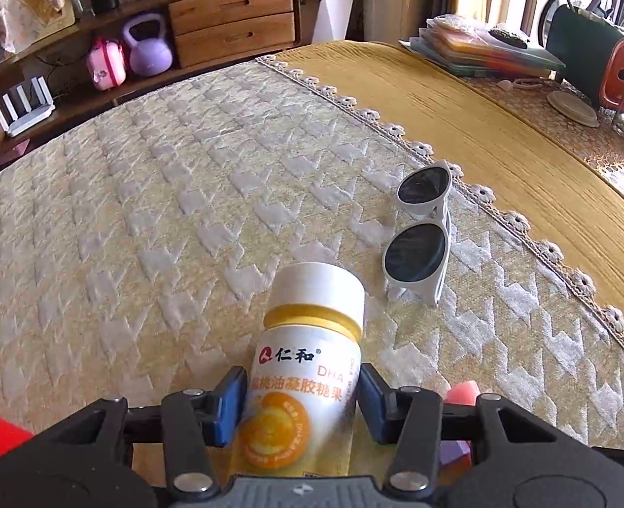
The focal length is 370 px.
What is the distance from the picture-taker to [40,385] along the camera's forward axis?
0.557ft

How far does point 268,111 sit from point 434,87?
20.4cm

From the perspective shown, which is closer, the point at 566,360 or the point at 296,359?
the point at 296,359

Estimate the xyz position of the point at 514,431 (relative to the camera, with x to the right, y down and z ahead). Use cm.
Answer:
(5.2, 4.4, 7.6)

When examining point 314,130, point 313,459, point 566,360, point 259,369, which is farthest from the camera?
point 314,130

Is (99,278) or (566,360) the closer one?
(566,360)

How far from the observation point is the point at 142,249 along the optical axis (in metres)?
0.24

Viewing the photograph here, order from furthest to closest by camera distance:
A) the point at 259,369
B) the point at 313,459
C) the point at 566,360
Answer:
the point at 566,360
the point at 259,369
the point at 313,459

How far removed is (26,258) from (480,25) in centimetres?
63.3

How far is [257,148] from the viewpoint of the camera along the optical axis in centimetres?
30.7

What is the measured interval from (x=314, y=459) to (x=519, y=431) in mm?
66

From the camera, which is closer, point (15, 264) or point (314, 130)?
point (15, 264)

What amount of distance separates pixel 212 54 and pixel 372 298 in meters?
1.43

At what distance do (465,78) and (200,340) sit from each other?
459 millimetres

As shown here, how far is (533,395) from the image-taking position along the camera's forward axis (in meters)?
0.16

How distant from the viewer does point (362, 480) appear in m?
0.06

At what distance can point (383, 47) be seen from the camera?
469mm

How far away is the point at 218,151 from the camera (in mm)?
307

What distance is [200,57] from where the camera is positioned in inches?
50.34

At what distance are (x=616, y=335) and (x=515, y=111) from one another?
30.0cm

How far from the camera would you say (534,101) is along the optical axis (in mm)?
402

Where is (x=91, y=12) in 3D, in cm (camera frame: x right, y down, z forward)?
(-92.7, -107.2, 112.3)

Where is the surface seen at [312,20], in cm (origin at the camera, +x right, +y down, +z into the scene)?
(1.0, -101.4, 137.6)
